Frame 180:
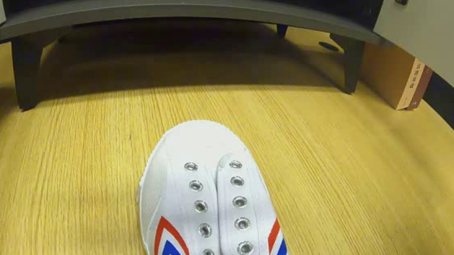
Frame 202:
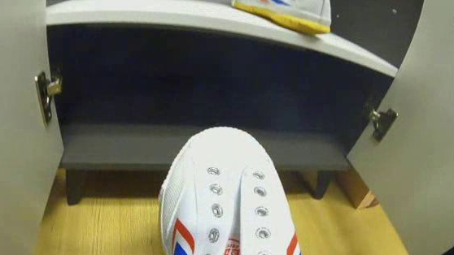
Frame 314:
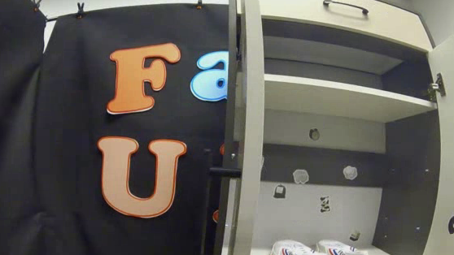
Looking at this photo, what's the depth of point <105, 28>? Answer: 94.1 centimetres.
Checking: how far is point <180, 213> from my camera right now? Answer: 80.2 centimetres.
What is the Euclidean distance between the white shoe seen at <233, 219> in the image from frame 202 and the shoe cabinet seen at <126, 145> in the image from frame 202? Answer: 22.8 centimetres.
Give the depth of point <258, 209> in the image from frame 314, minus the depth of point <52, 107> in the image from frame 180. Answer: 45.3 centimetres.
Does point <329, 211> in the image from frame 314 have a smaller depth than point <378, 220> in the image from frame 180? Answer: No.
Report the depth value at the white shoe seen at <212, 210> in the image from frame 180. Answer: 14.6 centimetres.
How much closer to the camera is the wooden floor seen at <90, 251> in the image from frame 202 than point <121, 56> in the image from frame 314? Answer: 62.2 centimetres.
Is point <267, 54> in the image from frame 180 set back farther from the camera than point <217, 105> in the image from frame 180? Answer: Yes.
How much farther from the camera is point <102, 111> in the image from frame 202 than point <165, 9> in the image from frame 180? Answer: 15.4 centimetres.
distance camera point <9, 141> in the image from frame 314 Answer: 62.4 centimetres.
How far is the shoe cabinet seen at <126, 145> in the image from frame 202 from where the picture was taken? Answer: 32.3 centimetres.
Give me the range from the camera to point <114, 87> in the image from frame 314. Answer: 87.9 centimetres.
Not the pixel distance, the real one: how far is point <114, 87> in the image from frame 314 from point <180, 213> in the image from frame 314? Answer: 56.4 centimetres.
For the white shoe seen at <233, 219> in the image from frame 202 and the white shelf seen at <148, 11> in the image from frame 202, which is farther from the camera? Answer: The white shelf.
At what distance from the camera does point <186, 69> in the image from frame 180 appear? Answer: 35.6 centimetres.
